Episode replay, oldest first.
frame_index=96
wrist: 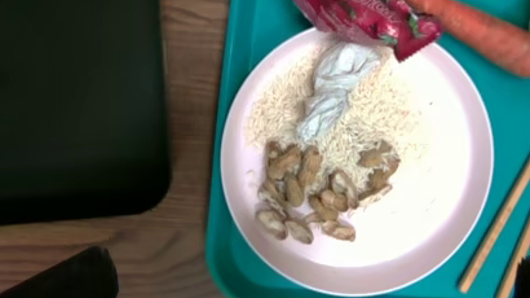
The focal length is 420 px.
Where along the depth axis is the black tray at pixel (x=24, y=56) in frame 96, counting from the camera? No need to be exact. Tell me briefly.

Estimated at 291 millimetres.

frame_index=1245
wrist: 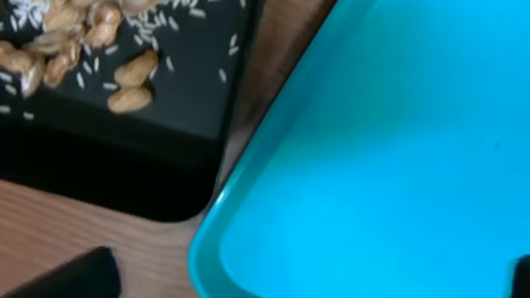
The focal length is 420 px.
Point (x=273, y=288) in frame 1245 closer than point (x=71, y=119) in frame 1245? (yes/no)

No.

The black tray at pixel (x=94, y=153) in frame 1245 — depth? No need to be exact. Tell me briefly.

About 238 millimetres.

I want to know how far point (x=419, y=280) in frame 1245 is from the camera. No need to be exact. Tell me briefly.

It's roughly 257 millimetres from the lens.

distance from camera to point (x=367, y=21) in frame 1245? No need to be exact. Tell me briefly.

Looks like 190 millimetres.

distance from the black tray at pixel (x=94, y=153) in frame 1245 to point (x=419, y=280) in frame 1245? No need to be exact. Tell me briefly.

I get 204 millimetres.

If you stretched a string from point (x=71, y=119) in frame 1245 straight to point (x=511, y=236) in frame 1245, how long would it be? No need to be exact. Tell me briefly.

About 256 millimetres.

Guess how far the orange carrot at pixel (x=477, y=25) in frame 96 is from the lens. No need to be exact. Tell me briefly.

Depth: 265 millimetres.

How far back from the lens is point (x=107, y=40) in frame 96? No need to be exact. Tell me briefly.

Looks like 290 millimetres.

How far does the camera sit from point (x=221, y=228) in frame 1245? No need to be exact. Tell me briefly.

255 millimetres or so.

